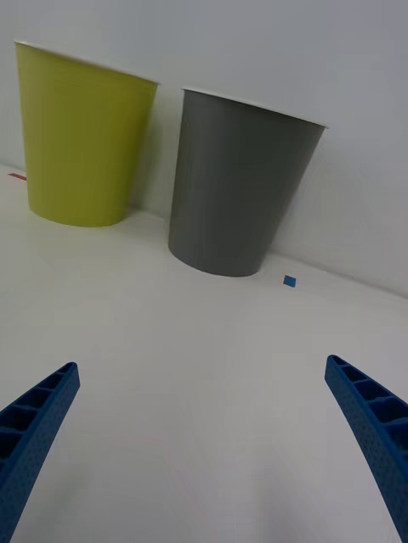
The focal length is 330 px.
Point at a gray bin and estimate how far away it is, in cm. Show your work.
Location: (234, 178)
Edge pixels: (209, 272), (255, 105)
Size in the image = √((255 - 209)² + (272 - 105)²) = 173 px
Actual size ≈ 22.8 cm
Depth = focal length × actual size / size in the image = 330 × 22.8 / 173 = 43.5 cm
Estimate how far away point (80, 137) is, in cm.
45.6
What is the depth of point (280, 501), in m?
0.218
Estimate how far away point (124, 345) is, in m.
0.313
